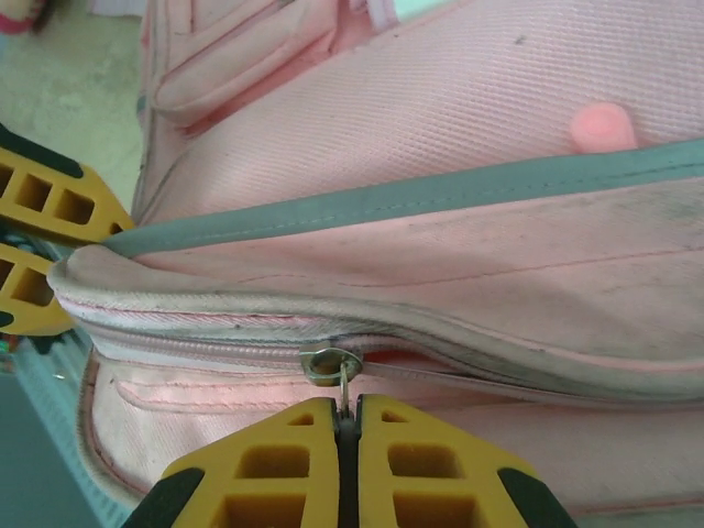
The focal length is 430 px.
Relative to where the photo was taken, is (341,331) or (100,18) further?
(100,18)

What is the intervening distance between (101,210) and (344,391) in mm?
112

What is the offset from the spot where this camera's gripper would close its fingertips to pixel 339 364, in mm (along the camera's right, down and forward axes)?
(-3, -10, 7)

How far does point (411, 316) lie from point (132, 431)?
0.309ft

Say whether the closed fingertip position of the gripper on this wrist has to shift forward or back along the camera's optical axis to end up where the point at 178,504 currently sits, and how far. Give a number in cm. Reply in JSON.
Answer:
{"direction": "back", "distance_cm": 3.9}

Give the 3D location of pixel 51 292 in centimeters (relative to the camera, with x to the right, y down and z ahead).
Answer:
(-9.9, 1.0, 14.2)

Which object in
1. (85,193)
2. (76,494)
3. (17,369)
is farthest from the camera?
(17,369)

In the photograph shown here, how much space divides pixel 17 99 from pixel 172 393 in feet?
1.827

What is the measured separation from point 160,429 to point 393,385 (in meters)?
0.070

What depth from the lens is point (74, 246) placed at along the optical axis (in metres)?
0.147

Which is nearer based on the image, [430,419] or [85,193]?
[430,419]

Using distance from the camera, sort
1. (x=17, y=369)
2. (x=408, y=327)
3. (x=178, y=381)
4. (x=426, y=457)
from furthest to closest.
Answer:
(x=17, y=369) → (x=178, y=381) → (x=408, y=327) → (x=426, y=457)

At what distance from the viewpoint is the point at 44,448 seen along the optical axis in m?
0.395

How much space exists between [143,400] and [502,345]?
0.101 m

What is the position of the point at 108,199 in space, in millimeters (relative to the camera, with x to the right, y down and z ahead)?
(-85, -22, 152)

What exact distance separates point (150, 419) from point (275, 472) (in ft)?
0.234

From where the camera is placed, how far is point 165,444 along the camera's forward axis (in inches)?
4.89

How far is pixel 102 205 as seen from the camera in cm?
15.0

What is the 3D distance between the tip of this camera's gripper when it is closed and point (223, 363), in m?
0.039

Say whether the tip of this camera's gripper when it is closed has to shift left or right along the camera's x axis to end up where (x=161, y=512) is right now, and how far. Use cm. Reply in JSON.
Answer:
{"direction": "left", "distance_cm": 2.4}

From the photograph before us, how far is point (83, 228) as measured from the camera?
145mm

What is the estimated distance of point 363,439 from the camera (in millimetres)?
72

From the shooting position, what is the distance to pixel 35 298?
0.459 feet

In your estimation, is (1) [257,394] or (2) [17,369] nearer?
(1) [257,394]

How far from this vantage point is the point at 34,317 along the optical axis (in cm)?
13.7

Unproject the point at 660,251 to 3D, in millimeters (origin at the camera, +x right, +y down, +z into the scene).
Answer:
(74, -2, 103)

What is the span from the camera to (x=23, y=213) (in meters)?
0.137
